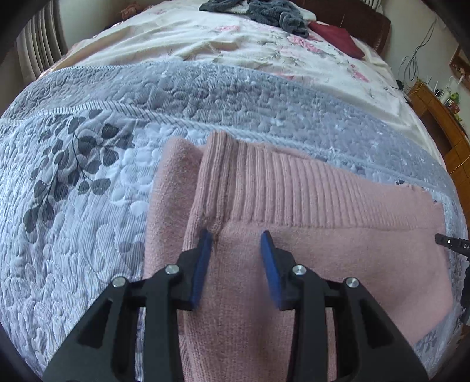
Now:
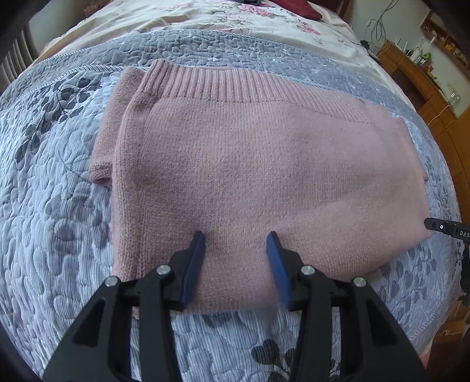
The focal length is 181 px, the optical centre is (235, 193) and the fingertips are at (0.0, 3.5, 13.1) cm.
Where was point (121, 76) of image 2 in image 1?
[167, 151]
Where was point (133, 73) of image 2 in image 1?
[186, 155]
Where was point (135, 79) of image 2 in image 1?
[189, 166]
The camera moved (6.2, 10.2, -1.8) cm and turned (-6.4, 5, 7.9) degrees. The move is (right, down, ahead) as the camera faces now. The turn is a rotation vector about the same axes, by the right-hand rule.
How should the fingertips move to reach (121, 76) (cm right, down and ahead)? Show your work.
Match in image 1: (167, 151)
Lens distortion: too large to triangulate
Estimated depth: about 14.8 cm
Right of the camera: about -13.6 cm
Down from the camera: about -13.9 cm
From the fingertips = (right, down, depth) - fingertips = (-13.6, -13.9, 14.8) - (0.0, 3.5, 13.1) = (-13.6, -17.4, 1.7) cm
If I closed now, would that point be between the fingertips? no
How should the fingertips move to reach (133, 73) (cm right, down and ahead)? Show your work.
Match in image 1: (186, 155)
Lens distortion: too large to triangulate
Estimated depth: about 15.3 cm
Right of the camera: about -12.1 cm
Down from the camera: about -14.2 cm
From the fingertips = (right, down, depth) - fingertips = (-12.1, -14.2, 15.3) - (0.0, 3.5, 13.1) = (-12.1, -17.7, 2.2) cm
If I closed now, would that point be between the fingertips? no
